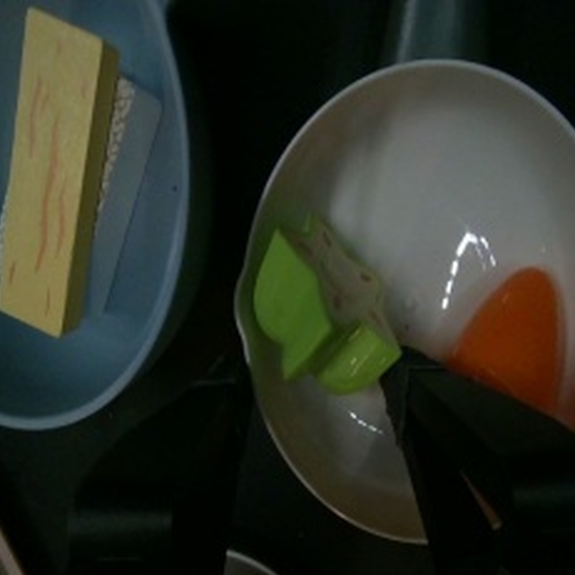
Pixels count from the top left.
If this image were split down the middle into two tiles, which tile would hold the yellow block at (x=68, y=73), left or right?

left

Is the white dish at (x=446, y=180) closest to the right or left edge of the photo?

right

